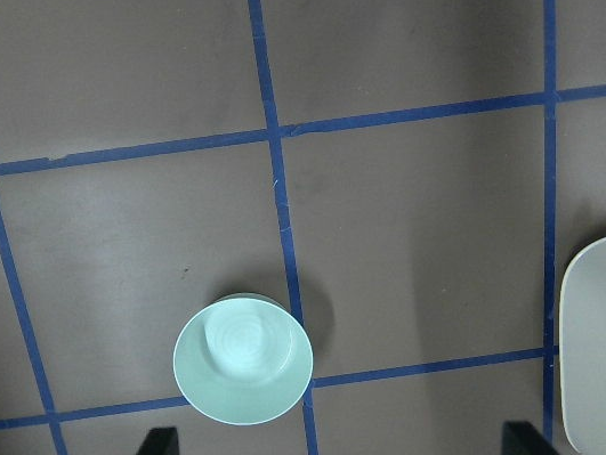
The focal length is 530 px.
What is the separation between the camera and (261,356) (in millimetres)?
493

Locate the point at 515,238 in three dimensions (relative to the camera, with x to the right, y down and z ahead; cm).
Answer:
(19.2, 1.0, 48.2)

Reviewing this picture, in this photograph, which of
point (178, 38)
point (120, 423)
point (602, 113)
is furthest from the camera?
point (120, 423)

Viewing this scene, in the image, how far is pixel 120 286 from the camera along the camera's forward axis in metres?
0.47

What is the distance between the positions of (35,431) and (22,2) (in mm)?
382

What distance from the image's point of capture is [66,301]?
47.1cm

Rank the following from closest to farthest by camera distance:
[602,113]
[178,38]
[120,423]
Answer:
[178,38]
[602,113]
[120,423]

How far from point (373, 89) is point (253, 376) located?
282 millimetres

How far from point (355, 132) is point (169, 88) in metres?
0.16

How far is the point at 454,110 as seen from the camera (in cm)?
45.3

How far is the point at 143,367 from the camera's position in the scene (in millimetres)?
490

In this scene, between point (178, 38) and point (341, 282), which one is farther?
point (341, 282)

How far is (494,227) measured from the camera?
0.48m

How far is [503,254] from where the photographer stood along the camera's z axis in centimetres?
48.5

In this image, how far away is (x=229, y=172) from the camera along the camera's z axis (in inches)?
17.90

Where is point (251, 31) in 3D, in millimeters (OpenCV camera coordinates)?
(-41, -157, 430)

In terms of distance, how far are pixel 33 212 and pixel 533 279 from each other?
1.480 ft

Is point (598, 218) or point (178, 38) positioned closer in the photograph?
point (178, 38)

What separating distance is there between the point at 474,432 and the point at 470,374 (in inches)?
2.61

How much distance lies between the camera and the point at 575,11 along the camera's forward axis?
440 millimetres

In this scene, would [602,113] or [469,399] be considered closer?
[602,113]

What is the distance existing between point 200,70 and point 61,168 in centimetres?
14.4

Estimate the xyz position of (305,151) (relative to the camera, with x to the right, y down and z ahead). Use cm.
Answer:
(0.2, -6.5, 45.4)
